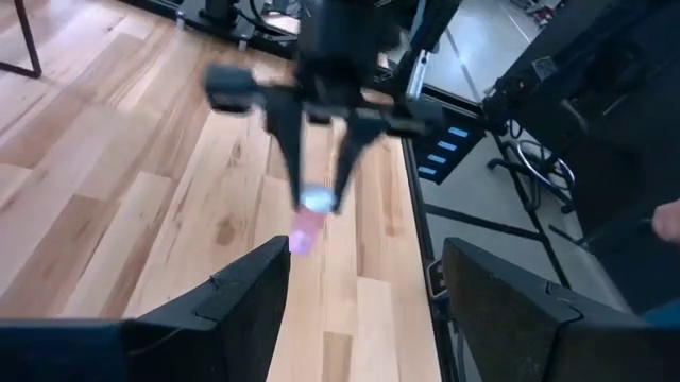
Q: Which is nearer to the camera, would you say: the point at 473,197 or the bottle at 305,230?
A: bottle at 305,230
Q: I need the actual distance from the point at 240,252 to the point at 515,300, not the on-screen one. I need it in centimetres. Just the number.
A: 33.9
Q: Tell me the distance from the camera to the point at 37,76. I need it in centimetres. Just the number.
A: 41.5
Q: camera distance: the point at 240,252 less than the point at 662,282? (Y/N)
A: Y
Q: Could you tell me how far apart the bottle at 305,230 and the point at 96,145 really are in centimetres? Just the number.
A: 27.6
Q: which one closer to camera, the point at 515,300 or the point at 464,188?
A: point at 515,300
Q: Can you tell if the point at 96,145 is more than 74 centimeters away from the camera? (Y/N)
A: N
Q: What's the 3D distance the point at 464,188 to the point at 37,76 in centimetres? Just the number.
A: 204.6
